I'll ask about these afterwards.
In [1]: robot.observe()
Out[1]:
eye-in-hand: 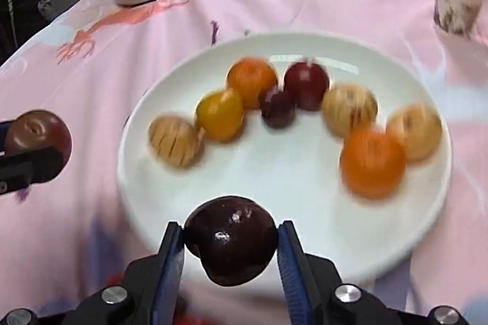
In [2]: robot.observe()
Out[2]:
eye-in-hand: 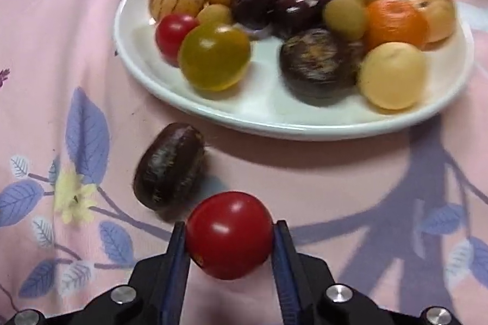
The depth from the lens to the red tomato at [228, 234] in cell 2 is 0.104 metres.
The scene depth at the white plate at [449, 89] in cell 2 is 0.151 metres.
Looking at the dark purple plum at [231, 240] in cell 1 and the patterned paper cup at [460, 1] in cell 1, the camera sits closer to the dark purple plum.
